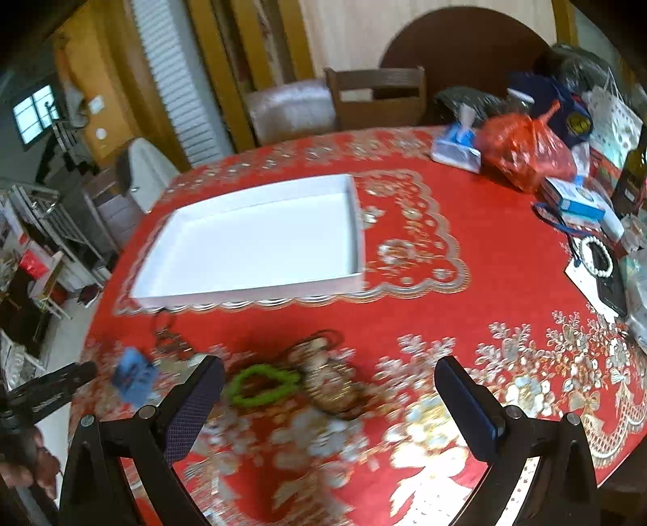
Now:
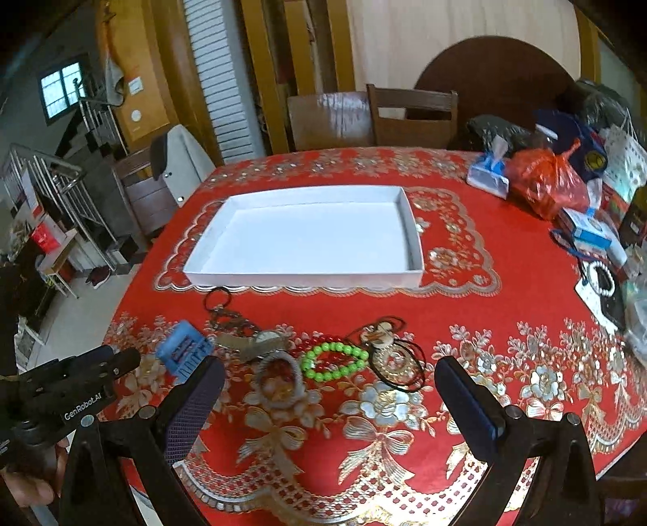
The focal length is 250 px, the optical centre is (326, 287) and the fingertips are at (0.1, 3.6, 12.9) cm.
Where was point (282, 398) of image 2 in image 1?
[216, 424]
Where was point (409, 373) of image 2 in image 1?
[345, 397]
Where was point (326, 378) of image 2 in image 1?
[253, 404]
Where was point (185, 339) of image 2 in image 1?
[132, 365]
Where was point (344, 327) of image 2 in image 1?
[277, 345]
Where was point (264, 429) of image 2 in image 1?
[203, 453]
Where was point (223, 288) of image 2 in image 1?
[167, 309]
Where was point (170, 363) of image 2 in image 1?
[123, 389]
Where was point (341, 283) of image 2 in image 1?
[273, 295]
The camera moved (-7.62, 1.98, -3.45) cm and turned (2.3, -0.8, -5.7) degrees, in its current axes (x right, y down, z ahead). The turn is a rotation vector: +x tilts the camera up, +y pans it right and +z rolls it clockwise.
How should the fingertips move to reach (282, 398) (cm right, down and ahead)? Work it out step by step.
In image 1: (216, 424)
Lens distortion: too large to triangulate
Depth ≈ 23.9 cm
Right of the camera ≈ -4.5 cm
Down from the camera ≈ 11.6 cm
Offset = (right, down, depth) - fingertips = (-4.5, 11.6, 23.9) - (0.1, 3.6, 12.9) = (-4.6, 8.0, 11.0) cm
Would the fingertips close on that exact spot? no
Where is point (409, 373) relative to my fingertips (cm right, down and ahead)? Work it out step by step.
In image 1: (345, 397)
Lens distortion: too large to triangulate
Depth ≈ 24.1 cm
Right of the camera ≈ 8.7 cm
Down from the camera ≈ 9.0 cm
Offset = (right, down, depth) - fingertips = (8.7, 9.0, 24.1) - (0.1, 3.6, 12.9) = (8.6, 5.4, 11.2) cm
Would the fingertips close on that exact spot? no
